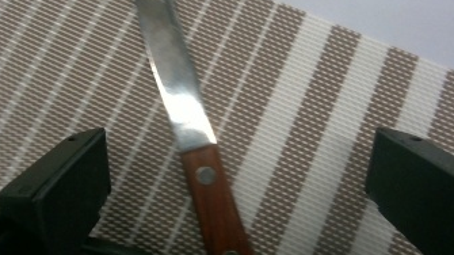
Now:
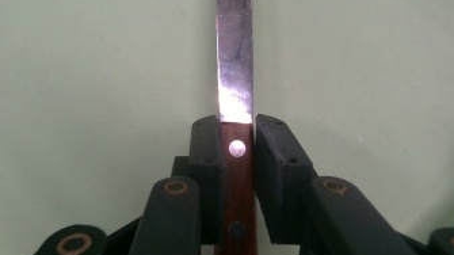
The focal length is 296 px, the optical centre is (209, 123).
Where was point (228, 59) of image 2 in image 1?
moved
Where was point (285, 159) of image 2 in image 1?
on the gripper
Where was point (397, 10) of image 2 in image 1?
out of view
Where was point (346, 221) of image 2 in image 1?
on the gripper
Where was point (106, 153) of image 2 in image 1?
out of view
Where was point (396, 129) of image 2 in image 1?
out of view
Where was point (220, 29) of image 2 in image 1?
moved
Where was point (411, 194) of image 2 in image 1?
out of view
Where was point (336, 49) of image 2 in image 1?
out of view
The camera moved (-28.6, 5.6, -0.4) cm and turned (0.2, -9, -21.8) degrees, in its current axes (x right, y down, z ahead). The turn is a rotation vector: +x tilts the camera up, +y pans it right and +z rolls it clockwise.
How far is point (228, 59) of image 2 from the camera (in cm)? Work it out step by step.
In image 1: it moved, so can't triangulate
Depth ≈ 9.7 cm
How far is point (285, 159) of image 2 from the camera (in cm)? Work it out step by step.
In image 1: it moves with the camera, so can't triangulate
Depth ≈ 7.6 cm
